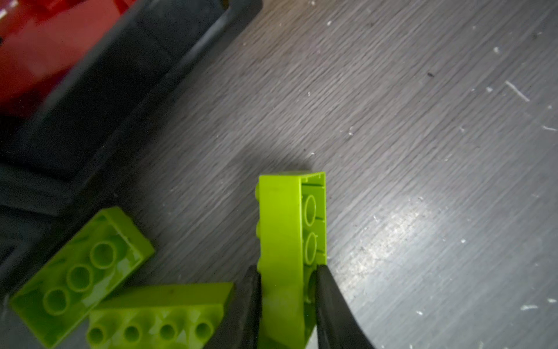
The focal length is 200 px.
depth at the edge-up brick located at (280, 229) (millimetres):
77
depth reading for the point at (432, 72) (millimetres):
110
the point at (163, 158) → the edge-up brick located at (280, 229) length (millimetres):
80
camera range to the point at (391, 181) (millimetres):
110
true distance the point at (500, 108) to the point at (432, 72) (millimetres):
43
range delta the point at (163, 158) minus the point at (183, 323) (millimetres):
21
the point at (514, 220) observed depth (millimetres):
110
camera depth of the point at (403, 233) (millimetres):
110
